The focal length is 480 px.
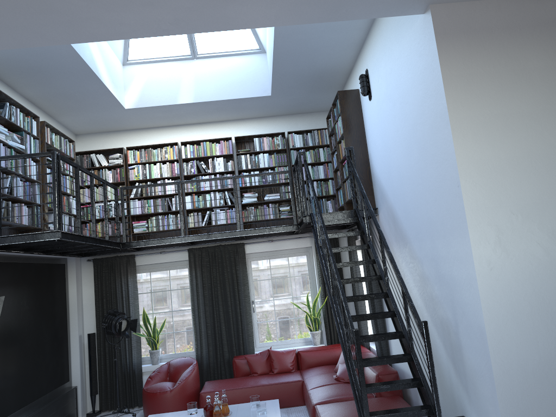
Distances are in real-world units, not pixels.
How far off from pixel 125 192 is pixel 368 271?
4.12 m

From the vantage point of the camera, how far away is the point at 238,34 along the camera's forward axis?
7252mm

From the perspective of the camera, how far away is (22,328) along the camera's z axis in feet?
19.8

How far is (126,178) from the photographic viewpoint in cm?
795

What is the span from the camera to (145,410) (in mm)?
6809

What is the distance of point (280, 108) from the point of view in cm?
808

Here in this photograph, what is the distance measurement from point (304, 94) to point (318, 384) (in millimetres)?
4210

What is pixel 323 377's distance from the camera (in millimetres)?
6453

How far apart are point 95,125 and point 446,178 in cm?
599

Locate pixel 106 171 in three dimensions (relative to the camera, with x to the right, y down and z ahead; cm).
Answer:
(-282, -29, 793)

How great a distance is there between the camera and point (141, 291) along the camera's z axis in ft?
26.3

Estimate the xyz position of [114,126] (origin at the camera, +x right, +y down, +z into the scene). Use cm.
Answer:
(-273, -105, 806)

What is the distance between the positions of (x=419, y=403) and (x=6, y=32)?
17.1 feet

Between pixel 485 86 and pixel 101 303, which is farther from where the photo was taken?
pixel 101 303

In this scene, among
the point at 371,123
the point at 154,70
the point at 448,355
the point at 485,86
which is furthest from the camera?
the point at 154,70

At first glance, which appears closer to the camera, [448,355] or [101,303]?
[448,355]

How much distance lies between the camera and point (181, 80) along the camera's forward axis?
24.3 feet

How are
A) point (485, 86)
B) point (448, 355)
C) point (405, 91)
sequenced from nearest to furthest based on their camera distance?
point (485, 86), point (448, 355), point (405, 91)

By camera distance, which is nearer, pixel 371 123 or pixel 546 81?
pixel 546 81

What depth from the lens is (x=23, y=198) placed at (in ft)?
18.5

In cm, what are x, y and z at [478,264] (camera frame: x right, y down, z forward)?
(146, 55, 350)

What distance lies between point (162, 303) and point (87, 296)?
1203 millimetres

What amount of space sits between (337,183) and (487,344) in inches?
166
